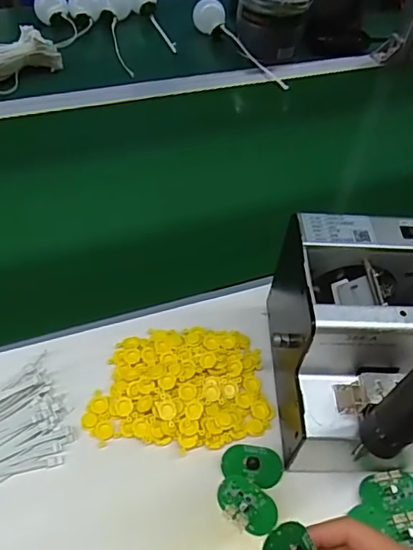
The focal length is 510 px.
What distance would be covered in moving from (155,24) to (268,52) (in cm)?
23.3

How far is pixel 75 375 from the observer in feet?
1.617

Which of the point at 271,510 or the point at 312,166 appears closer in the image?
the point at 271,510

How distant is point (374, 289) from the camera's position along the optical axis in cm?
42.7

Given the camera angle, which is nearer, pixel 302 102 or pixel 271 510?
pixel 271 510

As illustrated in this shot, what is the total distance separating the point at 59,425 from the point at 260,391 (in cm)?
18.8

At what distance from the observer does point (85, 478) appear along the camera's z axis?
1.432ft

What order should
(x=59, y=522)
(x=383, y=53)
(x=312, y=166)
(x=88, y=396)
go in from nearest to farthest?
1. (x=59, y=522)
2. (x=88, y=396)
3. (x=383, y=53)
4. (x=312, y=166)

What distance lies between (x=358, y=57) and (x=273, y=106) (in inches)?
7.00

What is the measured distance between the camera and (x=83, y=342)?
1.695ft

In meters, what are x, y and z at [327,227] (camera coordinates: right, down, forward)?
(0.105, -0.041, 0.444)

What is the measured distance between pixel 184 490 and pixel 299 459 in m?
0.103

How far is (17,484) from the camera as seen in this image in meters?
0.424

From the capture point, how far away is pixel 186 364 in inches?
19.43

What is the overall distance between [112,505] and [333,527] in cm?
18.1

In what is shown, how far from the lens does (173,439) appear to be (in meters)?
0.455

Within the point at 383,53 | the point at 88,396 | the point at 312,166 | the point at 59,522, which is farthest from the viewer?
the point at 312,166

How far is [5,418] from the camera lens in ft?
1.485

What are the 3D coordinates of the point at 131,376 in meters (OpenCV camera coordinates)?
(-0.071, 0.096, 0.487)

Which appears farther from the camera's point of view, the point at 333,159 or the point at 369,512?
the point at 333,159

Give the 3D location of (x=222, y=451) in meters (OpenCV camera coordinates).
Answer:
(0.014, 0.154, 0.451)

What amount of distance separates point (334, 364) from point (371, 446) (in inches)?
2.84

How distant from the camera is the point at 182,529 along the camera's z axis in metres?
0.424
